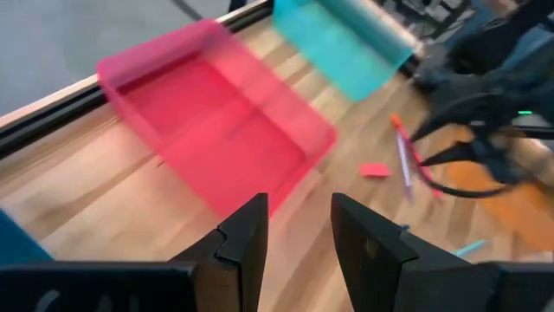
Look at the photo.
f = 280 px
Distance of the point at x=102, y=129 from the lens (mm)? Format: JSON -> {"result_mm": 339}
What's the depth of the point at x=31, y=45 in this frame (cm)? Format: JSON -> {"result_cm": 127.6}
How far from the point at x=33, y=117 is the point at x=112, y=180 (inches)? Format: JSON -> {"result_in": 4.1}
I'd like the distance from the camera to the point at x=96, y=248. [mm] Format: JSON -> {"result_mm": 283}
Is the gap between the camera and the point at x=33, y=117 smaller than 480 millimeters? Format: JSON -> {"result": true}
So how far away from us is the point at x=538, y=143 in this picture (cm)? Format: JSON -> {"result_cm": 58.1}
